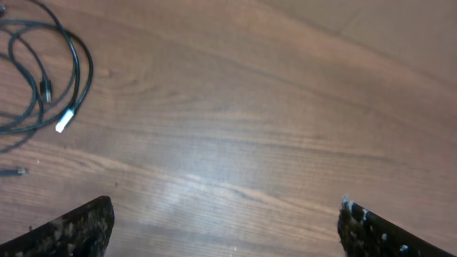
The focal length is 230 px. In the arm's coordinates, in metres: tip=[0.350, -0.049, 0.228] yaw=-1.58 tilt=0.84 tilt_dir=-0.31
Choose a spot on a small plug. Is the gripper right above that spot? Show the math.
Small plug: pixel (45, 84)
Where the gripper would land: (171, 208)
Gap right in the picture ≈ -0.172 m
Gap up in the picture ≈ 0.147 m
Picture right, in the arm's axes = (cos(yaw), sin(yaw)) = (cos(-1.58), sin(-1.58)) = (-0.009, -1.000)
Picture up, in the arm's axes = (-sin(yaw), cos(yaw)) = (1.000, -0.009)
Move = gap right × picture right + gap up × picture up = -0.172 × (-0.009, -1.000) + 0.147 × (1.000, -0.009) = (0.149, 0.171) m
Target = tip + move = (0.350, -0.049) + (0.149, 0.171) = (0.499, 0.122) m
Length of the move = √(0.149² + 0.171²) = 0.227 m
Lined up (within 0.02 m)? 0.227 ≥ 0.02, so no
